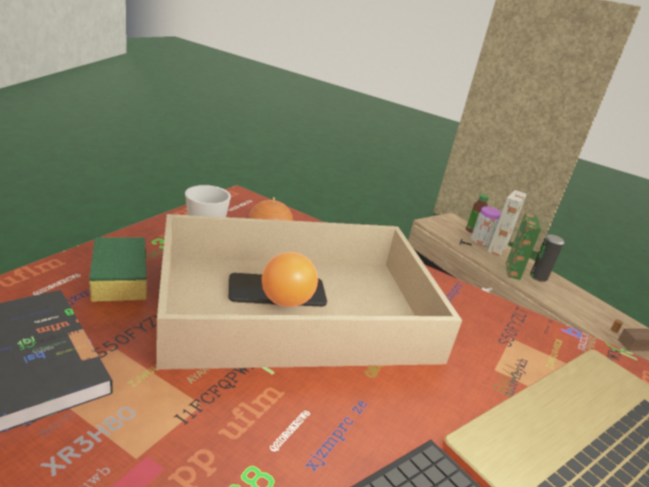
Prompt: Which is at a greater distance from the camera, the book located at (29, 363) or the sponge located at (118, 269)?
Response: sponge

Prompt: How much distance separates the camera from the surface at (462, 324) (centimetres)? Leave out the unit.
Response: 82.0

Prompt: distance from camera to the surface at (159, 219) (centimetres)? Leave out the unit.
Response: 95.4

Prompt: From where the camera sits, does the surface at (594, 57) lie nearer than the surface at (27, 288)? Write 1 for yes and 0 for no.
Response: 0

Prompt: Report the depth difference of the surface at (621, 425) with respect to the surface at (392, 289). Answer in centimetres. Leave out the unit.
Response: -20.8

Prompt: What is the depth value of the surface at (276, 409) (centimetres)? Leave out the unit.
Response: 60.7

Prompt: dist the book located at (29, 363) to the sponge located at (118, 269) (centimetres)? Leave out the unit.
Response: 18.1

